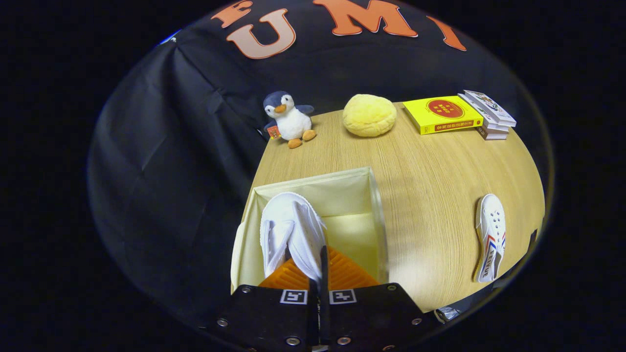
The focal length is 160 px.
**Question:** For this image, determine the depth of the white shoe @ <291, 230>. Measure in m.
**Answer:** 0.123

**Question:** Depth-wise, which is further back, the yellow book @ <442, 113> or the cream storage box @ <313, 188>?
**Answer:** yellow book

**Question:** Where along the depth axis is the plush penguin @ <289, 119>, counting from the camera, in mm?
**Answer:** 485

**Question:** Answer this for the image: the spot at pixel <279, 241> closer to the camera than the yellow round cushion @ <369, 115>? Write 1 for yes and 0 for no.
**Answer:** 1

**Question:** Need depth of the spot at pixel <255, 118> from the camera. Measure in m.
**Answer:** 0.793

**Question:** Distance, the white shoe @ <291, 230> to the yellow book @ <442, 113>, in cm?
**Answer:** 56.3

